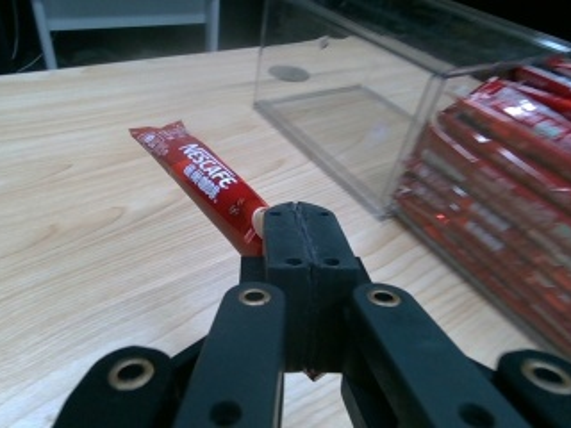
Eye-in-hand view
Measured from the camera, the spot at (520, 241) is 8.6in away.
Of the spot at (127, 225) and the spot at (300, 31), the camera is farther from the spot at (300, 31).
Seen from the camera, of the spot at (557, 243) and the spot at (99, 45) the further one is the spot at (99, 45).
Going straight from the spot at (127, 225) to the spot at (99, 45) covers 78.6in.
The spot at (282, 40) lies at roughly 12.6in from the camera.
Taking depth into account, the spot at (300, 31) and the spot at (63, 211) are 8.5in apart.
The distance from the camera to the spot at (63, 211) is 9.4in.
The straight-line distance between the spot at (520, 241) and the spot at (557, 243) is 0.7in.
